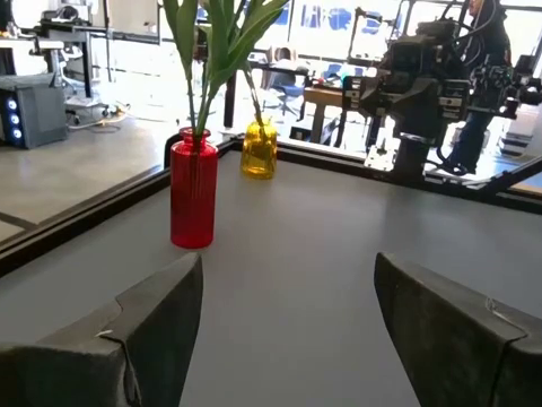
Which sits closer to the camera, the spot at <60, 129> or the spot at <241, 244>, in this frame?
The spot at <241, 244>
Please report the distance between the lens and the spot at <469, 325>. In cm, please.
About 7 cm
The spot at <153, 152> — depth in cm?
About 334 cm
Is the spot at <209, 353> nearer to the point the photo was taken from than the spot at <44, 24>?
Yep
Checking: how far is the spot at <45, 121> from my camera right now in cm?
About 313 cm
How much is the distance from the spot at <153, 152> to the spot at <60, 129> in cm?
About 89 cm
